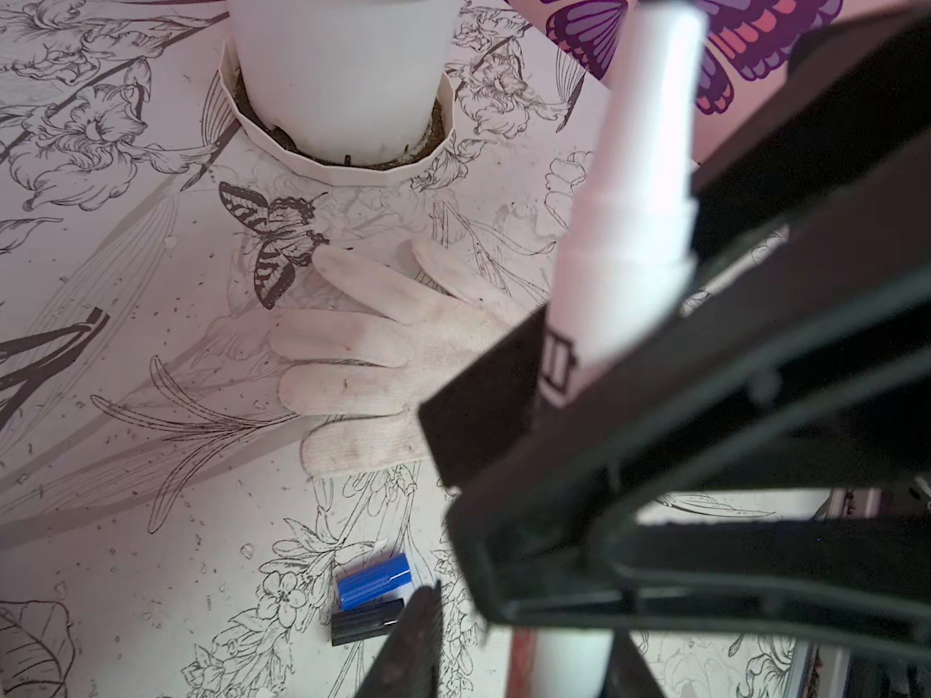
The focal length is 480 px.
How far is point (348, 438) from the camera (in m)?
0.263
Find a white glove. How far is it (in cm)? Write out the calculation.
Position in the image: (431, 330)
Edges: (300, 450), (445, 248)
Apparent span = √((445 − 300)² + (450 − 248)²) = 249 px
Actual span ≈ 15.3 cm
Distance = focal length × actual span / apparent span = 480 × 15.3 / 249 = 29.5 cm
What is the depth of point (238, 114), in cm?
31.7
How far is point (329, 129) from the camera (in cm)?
31.3
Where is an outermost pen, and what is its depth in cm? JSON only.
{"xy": [622, 268], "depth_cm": 5.0}
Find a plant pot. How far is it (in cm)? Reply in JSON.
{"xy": [341, 17], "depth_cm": 24.7}
